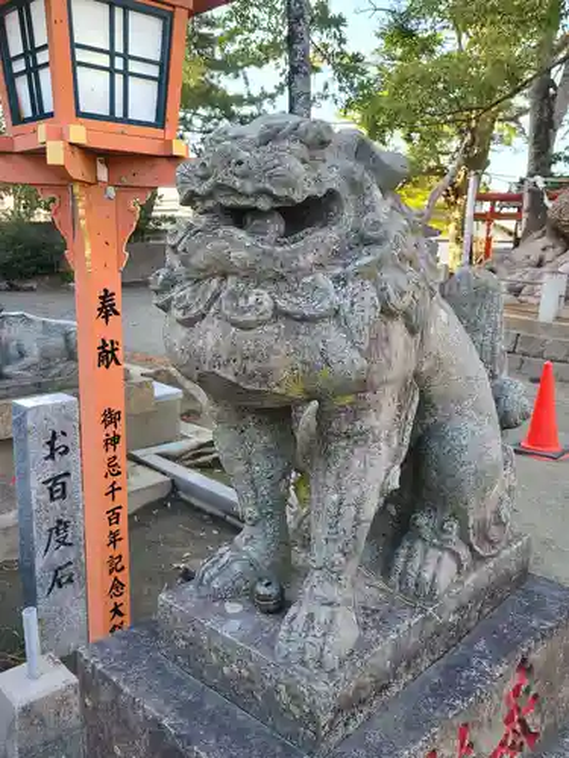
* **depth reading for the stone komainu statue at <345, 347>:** 5.5ft
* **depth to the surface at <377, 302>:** 5.5ft
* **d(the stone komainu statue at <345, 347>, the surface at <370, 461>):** 0.8ft
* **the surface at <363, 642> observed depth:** 6.1ft
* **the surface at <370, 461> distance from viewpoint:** 5.9ft
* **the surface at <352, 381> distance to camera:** 5.5ft
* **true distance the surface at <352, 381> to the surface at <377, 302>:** 0.4ft
